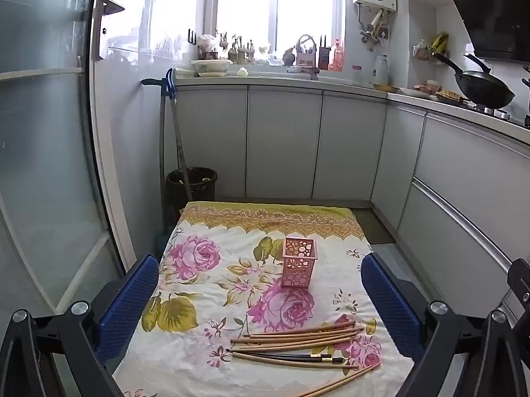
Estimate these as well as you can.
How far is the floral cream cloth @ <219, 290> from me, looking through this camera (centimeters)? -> Looks like 55.0 cm.
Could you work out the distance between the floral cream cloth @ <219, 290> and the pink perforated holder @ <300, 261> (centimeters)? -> Approximately 20.3 cm.
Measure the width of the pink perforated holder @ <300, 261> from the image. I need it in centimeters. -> Maybe 7.0 cm.
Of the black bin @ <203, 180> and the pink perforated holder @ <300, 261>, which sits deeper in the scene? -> The black bin is more distant.
